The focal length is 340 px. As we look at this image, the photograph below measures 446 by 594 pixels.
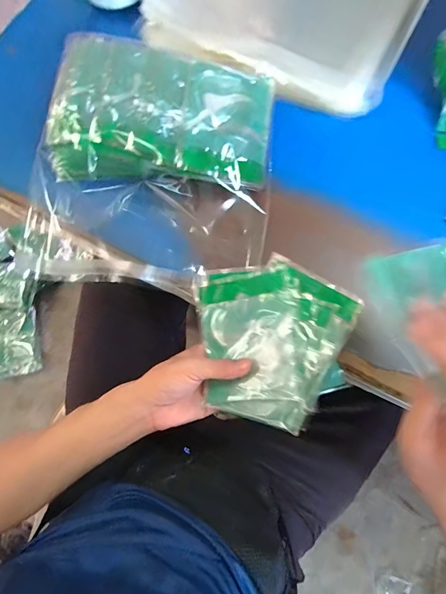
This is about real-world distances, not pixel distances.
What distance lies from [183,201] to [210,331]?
6.16 inches

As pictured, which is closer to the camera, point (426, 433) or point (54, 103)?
point (426, 433)

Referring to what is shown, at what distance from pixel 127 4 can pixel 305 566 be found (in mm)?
1333

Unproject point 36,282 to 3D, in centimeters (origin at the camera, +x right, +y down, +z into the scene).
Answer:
(-57.9, -4.6, 106.7)

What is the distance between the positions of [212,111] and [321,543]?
1150 mm

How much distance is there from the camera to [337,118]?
1.534 ft

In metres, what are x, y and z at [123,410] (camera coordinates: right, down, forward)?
(-0.104, 0.119, 0.360)

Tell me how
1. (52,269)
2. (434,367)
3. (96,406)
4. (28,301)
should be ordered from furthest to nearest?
(28,301) → (52,269) → (96,406) → (434,367)

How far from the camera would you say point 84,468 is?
368mm

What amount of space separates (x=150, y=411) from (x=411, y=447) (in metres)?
0.24

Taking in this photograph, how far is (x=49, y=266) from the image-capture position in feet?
1.34

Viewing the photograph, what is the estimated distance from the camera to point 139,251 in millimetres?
413

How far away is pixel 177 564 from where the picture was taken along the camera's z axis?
13.08 inches

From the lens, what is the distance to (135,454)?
48.7 centimetres

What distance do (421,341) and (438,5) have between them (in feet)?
1.46

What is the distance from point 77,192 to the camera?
39.8cm

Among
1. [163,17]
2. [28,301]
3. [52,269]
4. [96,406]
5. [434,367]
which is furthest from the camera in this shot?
[28,301]

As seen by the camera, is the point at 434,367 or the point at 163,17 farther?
the point at 163,17

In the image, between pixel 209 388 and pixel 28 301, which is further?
pixel 28 301

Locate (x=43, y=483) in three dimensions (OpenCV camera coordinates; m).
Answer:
(-0.183, 0.191, 0.350)

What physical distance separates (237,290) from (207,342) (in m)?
0.07

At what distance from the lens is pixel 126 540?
0.34 meters

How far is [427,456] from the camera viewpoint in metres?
0.23
